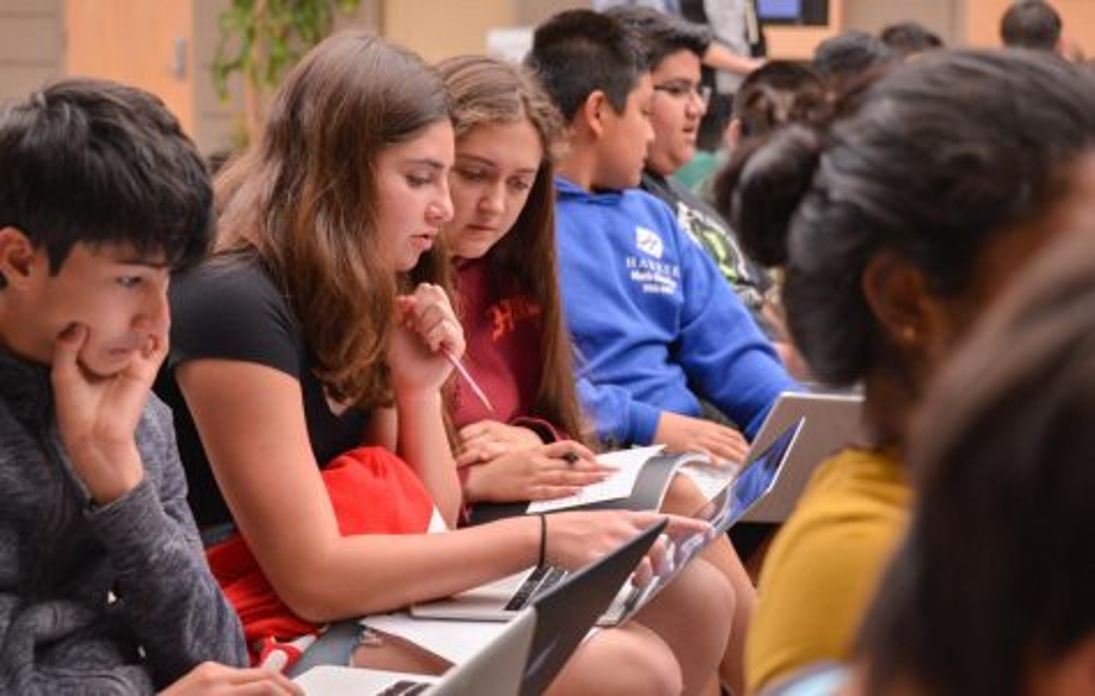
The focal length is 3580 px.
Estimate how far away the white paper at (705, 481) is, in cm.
383.8
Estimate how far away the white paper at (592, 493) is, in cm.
361.6
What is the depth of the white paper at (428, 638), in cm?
327.4
